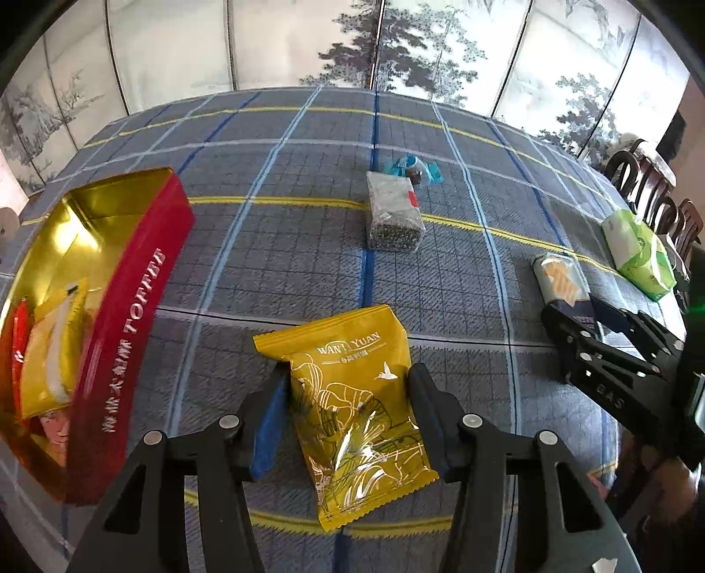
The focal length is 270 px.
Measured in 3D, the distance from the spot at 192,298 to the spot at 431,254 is 17.1cm.
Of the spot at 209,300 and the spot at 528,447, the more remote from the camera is the spot at 209,300.
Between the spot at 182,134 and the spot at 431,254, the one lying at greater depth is the spot at 182,134.
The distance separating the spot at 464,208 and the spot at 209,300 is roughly 22.4cm.
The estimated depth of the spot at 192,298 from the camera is 15.8cm.
